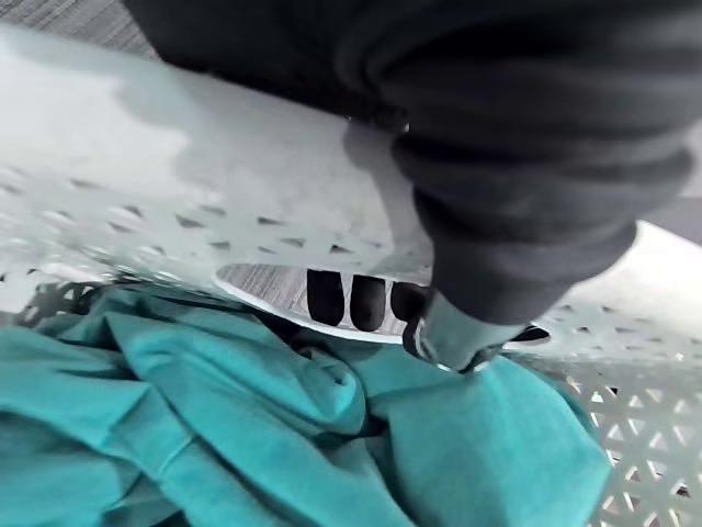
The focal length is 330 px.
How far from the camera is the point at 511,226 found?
51 mm

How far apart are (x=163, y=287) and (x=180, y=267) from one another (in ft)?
0.121

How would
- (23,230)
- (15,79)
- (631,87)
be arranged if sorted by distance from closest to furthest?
(631,87)
(15,79)
(23,230)

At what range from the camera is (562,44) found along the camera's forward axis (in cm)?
3.5

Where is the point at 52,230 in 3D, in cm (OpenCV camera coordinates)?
(-9.4, -1.4, 10.2)

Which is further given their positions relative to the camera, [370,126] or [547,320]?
[547,320]

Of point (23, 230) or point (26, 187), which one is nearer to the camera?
point (26, 187)

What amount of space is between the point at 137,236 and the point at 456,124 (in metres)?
0.091

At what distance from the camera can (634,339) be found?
102 mm

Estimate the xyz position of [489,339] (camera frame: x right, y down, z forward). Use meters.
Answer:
(0.034, 0.017, 0.087)

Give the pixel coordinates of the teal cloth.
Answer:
(219,429)

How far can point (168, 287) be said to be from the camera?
5.27 inches

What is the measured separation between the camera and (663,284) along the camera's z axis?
78mm

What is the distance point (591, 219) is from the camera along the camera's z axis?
0.163 feet

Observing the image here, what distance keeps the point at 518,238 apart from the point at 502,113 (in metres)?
0.020

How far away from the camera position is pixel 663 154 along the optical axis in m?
0.045

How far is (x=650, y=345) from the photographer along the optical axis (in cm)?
10.1

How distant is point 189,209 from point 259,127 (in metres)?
0.024
